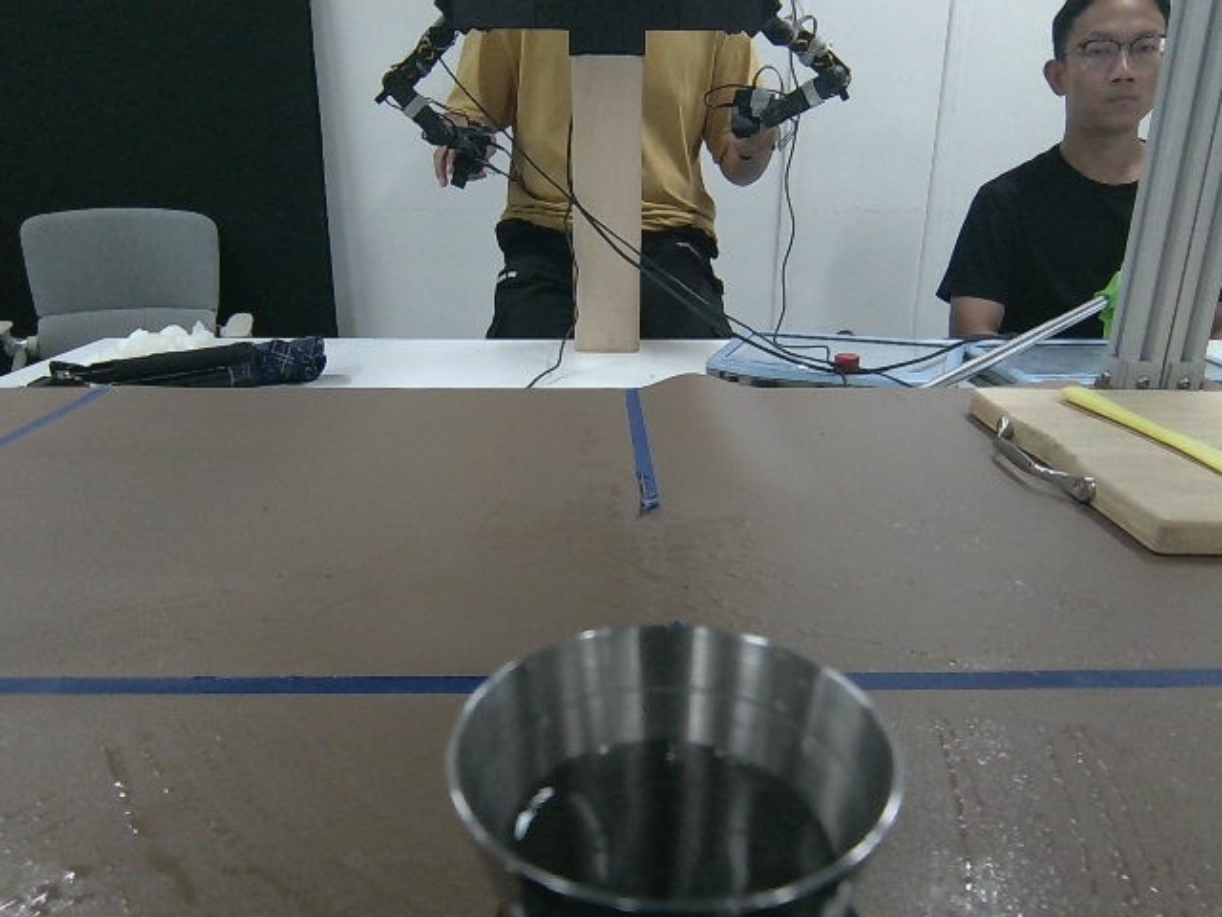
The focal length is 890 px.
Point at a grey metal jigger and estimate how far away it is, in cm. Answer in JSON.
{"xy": [728, 696], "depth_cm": 11.6}
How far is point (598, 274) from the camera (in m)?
1.240
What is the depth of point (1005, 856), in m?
0.233
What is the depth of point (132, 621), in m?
0.346
